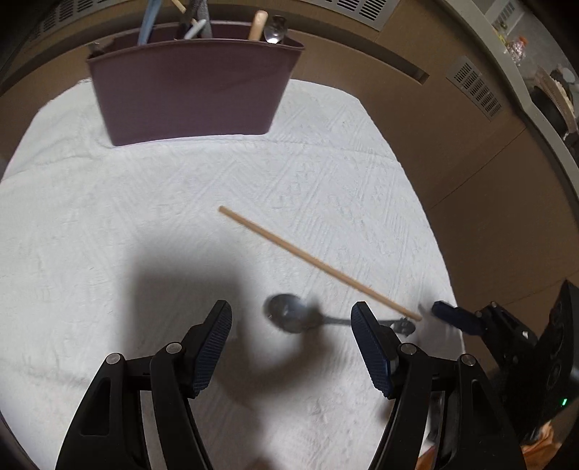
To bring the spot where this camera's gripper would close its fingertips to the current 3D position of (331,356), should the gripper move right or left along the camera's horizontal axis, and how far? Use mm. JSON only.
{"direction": "right", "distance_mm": 31}

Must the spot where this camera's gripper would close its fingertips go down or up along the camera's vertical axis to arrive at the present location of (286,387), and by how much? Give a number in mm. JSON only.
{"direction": "down", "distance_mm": 64}

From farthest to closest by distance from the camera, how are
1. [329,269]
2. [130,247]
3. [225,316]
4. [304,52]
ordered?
[304,52] > [329,269] > [130,247] > [225,316]

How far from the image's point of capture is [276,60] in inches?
5.32

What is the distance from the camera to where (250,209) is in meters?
0.177

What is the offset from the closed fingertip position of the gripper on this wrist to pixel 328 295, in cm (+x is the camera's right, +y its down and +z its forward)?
(3.0, 0.5, 3.8)

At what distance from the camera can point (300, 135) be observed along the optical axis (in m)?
0.233

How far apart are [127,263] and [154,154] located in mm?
106

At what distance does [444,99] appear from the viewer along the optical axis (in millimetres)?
331

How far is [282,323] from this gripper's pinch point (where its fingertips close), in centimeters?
2.8

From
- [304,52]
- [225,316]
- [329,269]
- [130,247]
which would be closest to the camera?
[225,316]

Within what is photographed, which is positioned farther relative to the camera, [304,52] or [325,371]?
[304,52]

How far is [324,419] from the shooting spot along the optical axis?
4.96 inches

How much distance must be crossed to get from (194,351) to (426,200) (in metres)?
0.936

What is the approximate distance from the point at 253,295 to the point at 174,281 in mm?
56

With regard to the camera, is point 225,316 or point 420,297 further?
point 420,297

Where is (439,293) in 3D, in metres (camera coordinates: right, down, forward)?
(0.169, 0.056, 0.207)

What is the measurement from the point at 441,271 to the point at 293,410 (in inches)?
8.68

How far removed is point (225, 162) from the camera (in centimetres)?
18.8

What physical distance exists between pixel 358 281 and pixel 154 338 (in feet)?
0.536

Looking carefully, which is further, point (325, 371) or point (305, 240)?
point (305, 240)

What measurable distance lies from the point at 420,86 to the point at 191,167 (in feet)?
1.480

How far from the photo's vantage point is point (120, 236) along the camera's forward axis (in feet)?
0.438

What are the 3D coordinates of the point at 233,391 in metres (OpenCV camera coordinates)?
(-0.037, 0.097, 0.120)

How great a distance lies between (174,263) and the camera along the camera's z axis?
0.142 m

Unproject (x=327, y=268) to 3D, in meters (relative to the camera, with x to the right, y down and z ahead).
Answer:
(0.030, 0.019, 0.177)

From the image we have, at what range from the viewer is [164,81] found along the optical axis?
121 millimetres
